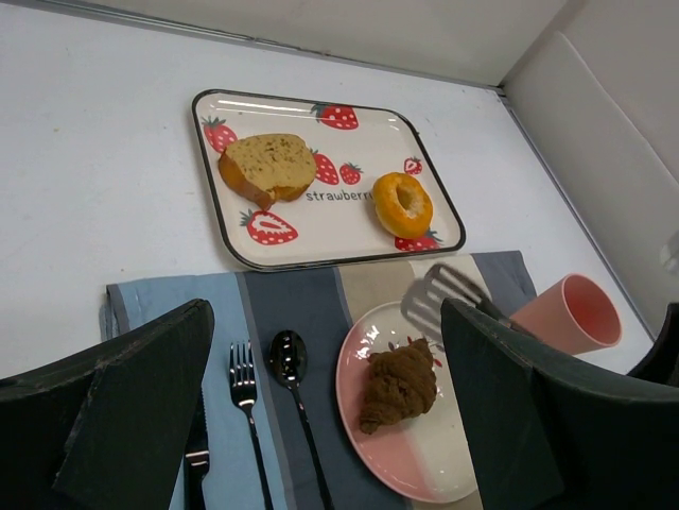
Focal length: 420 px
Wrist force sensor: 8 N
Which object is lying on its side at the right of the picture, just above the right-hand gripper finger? It is a pink cup.
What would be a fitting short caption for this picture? Robot's view of a table setting
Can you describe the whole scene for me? A white table holds a strawberry-patterned tray with a bread slice and a ring-shaped item on it. In front of it, a striped cloth is set with dark cutlery and a pink and white plate carrying a brown, lumpy item, with a slotted spatula above the plate and a pink cup nearby. Two dark gripper fingers reach in from the bottom of the view.
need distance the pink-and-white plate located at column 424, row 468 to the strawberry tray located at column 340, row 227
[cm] Approx. 28.4 centimeters
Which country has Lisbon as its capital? Lisbon is the capital of Portugal.
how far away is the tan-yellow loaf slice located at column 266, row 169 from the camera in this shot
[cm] Approx. 48.7 centimeters
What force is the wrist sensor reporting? 8 N
